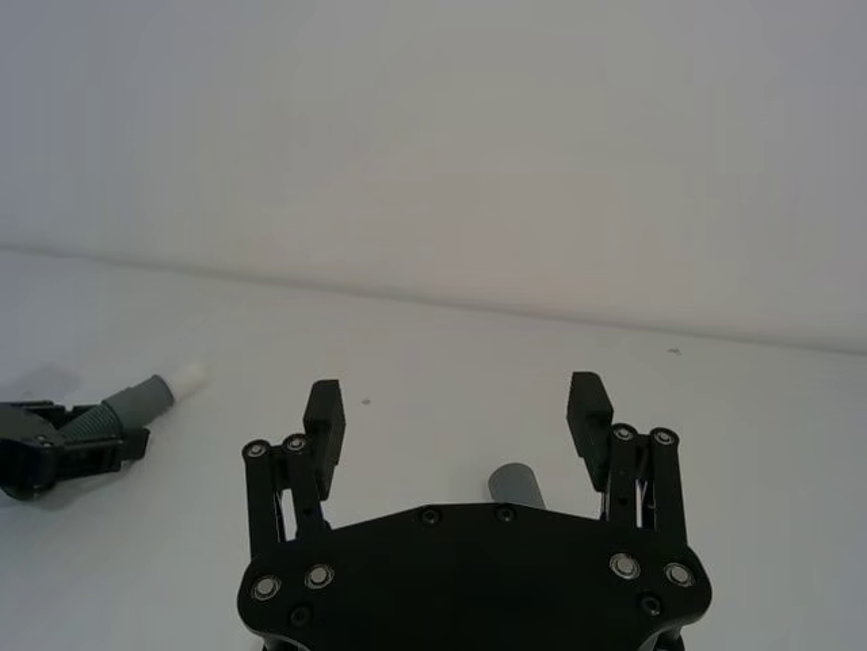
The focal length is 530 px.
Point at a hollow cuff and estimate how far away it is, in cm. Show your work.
Position in the image: (514, 483)
Endpoints: (488, 485), (538, 485)
Apparent span = 538 - 488 = 50 px
True span ~ 2.9 cm
Depth = focal length * true span / apparent span = 530 * 2.9 / 50 = 30.7 cm
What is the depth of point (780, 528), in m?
0.303
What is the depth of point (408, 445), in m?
0.346
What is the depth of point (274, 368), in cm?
40.7
